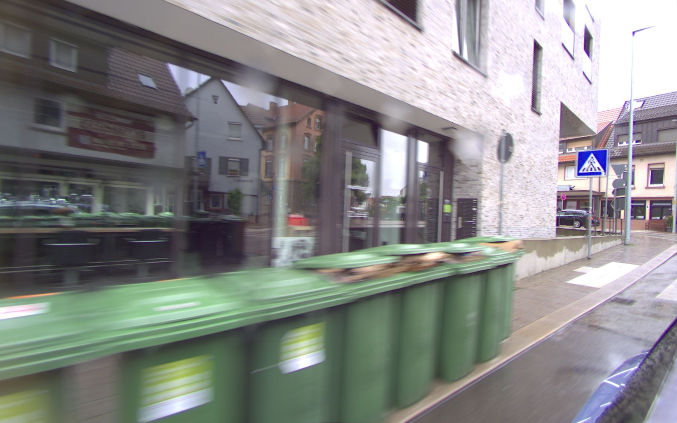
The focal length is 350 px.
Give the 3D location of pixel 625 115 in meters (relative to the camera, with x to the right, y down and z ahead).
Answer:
(28.89, -8.76, 34.68)

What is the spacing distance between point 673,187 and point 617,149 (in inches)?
226

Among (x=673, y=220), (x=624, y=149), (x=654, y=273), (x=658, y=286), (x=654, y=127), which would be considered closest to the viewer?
(x=658, y=286)

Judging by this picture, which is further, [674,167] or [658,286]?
[674,167]

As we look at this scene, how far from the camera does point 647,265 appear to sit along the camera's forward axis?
829 cm

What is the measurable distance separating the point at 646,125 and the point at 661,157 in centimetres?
327

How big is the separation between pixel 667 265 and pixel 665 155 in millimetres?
28338

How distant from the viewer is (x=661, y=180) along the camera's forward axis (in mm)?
33024

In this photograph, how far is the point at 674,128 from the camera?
29449 mm

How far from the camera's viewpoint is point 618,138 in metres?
33.2

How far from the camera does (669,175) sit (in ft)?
95.4

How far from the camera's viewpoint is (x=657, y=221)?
96.4ft

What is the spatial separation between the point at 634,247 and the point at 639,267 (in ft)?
14.4

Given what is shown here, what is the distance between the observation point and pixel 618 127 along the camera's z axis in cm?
3412

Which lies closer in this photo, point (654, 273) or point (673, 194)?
point (654, 273)

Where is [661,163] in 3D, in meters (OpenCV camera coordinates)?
(27.73, -3.56, 29.63)

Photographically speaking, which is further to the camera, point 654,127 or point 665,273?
point 654,127

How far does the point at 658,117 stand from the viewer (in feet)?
99.4

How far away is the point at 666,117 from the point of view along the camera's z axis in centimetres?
2983

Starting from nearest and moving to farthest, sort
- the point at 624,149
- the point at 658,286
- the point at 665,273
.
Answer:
the point at 658,286 < the point at 665,273 < the point at 624,149

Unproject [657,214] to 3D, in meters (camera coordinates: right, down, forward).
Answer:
(27.45, 0.55, 29.71)

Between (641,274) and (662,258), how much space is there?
3218 mm

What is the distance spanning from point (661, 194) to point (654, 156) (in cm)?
323
